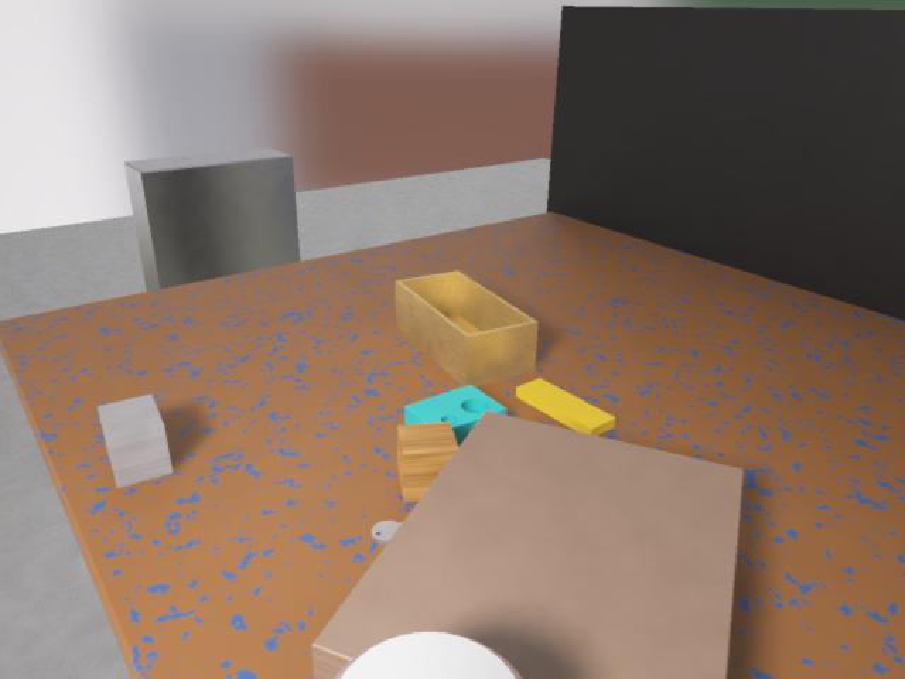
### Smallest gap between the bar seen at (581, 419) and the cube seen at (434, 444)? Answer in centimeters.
11.6 cm.

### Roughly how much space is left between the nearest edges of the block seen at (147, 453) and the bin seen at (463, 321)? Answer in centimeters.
26.2 cm.

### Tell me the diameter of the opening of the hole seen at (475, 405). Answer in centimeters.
2.4 cm.

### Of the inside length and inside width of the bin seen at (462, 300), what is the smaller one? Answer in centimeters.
6.9 cm.

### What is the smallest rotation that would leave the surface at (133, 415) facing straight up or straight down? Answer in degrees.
0°.

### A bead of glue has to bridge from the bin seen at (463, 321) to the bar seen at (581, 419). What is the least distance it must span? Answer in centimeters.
2.7 cm.

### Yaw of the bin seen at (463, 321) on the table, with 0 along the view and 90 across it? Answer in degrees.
28°.

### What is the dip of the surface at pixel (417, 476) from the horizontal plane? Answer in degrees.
90°.

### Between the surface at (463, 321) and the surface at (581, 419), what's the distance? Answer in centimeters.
23.4 cm.

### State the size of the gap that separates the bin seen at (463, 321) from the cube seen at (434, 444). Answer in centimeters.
12.3 cm.

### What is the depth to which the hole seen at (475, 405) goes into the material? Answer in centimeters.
1.2 cm.

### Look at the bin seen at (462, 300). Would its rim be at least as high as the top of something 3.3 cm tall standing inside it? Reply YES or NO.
YES.

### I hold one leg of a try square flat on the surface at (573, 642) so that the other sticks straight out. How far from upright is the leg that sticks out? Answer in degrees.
0°.

